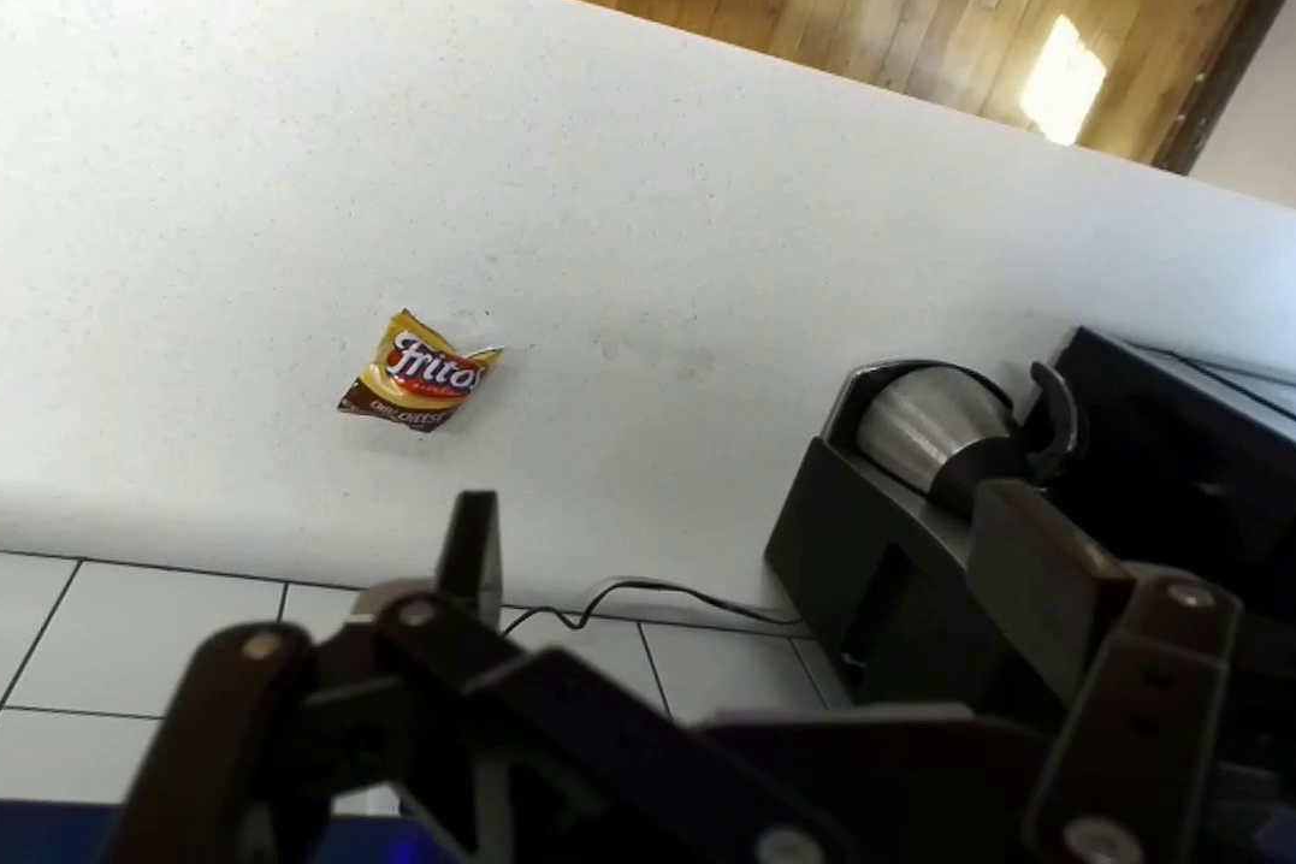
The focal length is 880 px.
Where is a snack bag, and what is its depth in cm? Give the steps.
Position in the image: (420, 378)
Edges: (376, 352), (460, 404)
Span in pixels = √((460 − 376)² + (404 − 352)²) = 99 px
Actual span ≈ 9.2 cm
Depth = focal length × actual span / span in pixels = 880 × 9.2 / 99 = 81.8 cm
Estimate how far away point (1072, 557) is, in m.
0.130
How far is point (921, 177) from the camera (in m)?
0.838
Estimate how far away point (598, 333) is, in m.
0.865
